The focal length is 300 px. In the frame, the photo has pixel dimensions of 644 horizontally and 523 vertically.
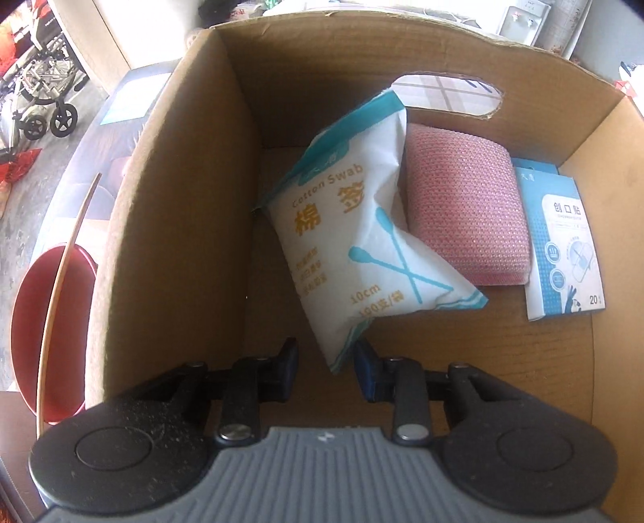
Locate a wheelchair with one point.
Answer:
[40, 88]

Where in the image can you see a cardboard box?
(169, 225)

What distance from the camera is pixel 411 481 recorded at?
4.6cm

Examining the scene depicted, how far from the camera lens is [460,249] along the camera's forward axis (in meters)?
0.160

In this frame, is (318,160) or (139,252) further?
(318,160)

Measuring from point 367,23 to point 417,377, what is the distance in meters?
0.167

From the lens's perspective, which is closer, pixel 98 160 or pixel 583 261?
pixel 583 261

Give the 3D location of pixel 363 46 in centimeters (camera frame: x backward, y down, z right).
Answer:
(-13.0, -12.7, 2.1)

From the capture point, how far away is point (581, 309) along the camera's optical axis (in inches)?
5.80

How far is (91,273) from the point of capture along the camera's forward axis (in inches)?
7.16

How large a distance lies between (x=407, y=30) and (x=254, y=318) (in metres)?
0.195

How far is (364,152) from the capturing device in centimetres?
14.2

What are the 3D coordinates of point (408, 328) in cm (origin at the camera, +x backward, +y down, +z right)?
(-17.7, 3.2, 5.1)

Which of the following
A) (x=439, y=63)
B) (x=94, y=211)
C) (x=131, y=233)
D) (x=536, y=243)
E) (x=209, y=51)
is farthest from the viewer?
(x=94, y=211)

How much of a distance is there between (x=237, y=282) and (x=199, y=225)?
0.057 metres

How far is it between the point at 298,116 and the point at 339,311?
0.139m

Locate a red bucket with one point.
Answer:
(52, 329)

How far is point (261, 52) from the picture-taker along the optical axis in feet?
0.444

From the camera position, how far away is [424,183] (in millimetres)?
173

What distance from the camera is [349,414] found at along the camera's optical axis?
167mm
